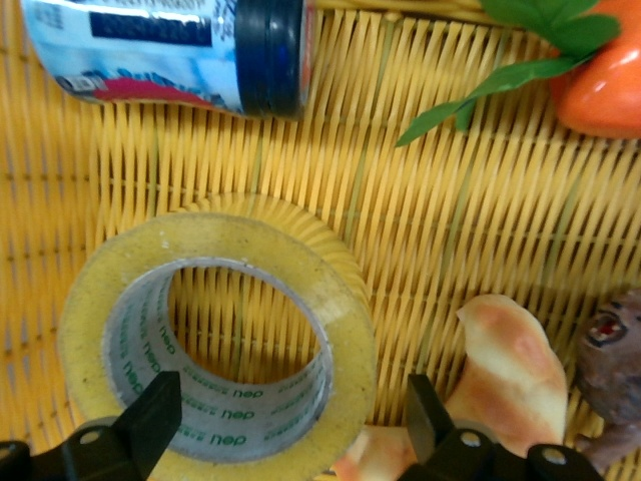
Prompt: Which way should the yellow basket at pixel [517, 207] slide to reach the nearer side edge of the photo, left or right?
Response: Right.

Prompt: If the wrist turned the camera away from the yellow basket at pixel [517, 207], would it be turning left or right?
Response: Left.

